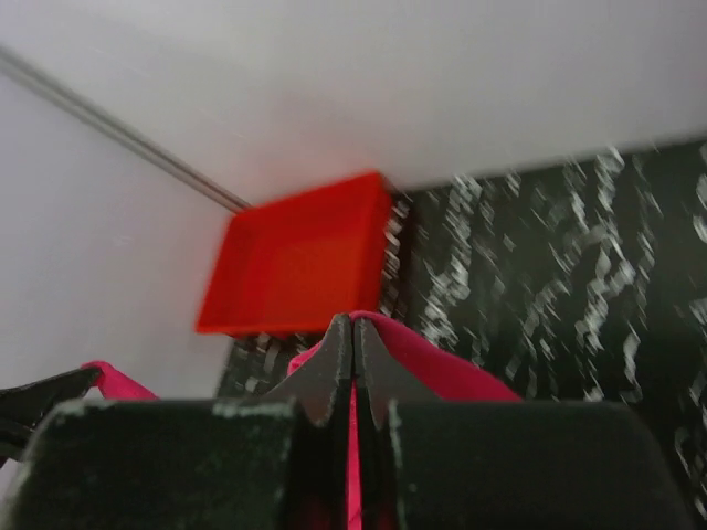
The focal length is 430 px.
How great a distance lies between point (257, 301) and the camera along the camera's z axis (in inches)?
37.25

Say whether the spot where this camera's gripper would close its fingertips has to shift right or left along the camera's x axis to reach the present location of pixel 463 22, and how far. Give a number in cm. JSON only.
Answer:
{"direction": "right", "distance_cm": 11.7}

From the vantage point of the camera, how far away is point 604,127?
1.848 ft

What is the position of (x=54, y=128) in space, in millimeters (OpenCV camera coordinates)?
(-532, -248, 750)

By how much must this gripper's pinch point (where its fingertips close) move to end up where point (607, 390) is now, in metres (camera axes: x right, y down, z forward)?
(0.284, 0.117, 0.336)

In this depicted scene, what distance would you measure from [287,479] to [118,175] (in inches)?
36.98

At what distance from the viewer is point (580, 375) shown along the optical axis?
1.668 ft

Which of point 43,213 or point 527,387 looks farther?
point 43,213

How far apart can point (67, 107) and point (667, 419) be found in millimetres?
990

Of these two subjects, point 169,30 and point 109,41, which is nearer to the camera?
point 169,30

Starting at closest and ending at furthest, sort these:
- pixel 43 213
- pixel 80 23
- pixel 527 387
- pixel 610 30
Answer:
pixel 610 30 < pixel 527 387 < pixel 80 23 < pixel 43 213

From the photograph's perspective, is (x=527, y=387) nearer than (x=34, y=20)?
Yes

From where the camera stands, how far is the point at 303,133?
719 mm

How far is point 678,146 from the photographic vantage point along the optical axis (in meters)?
0.544

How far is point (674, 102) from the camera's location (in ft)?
1.652

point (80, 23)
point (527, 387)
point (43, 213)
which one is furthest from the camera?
point (43, 213)

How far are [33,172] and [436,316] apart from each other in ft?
2.341

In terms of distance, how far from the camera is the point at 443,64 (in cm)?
52.7

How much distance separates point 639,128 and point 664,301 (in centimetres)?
22.9

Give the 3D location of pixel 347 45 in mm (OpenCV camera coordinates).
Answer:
(-13, -277, 531)

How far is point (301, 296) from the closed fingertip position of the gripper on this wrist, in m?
0.722

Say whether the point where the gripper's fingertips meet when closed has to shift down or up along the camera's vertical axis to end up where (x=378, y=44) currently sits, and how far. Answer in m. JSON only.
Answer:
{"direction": "up", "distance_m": 0.291}

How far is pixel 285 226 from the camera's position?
3.212 feet

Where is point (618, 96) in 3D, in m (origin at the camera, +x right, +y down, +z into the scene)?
(0.313, -0.208, 0.514)

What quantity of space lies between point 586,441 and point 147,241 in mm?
951

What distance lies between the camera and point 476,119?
60.4 centimetres

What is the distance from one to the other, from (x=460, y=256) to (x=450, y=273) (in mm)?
31
